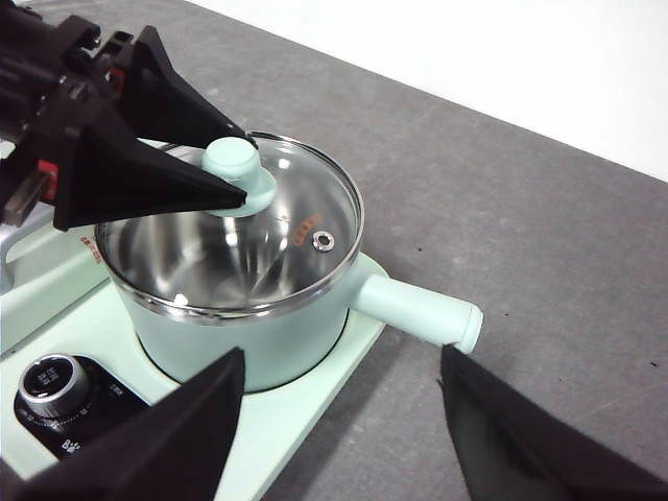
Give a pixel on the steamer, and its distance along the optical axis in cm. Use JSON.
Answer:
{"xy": [262, 334], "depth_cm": 25.4}

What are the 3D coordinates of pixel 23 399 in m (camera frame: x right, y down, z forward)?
(-0.183, 0.087, 0.271)

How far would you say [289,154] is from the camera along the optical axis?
317mm

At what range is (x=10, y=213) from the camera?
18.1cm

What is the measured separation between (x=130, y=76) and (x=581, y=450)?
26.0cm

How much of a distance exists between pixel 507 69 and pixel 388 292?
0.467m

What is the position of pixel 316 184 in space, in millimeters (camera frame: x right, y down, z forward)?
(-17, -42, 305)

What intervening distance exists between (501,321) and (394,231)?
5.55 inches

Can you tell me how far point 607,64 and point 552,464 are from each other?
61.2cm

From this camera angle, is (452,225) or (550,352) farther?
(452,225)

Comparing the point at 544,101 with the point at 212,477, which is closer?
the point at 212,477

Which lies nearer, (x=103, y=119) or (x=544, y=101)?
(x=103, y=119)

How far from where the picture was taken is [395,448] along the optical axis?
0.341 meters

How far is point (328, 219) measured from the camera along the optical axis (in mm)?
289

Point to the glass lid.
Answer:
(304, 209)

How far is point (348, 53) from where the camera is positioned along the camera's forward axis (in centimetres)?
74.9

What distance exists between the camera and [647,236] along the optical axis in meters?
0.516

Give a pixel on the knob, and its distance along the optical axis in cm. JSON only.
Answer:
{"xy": [232, 161], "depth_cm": 25.1}

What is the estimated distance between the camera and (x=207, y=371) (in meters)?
0.106

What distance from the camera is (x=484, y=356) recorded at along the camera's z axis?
0.398m
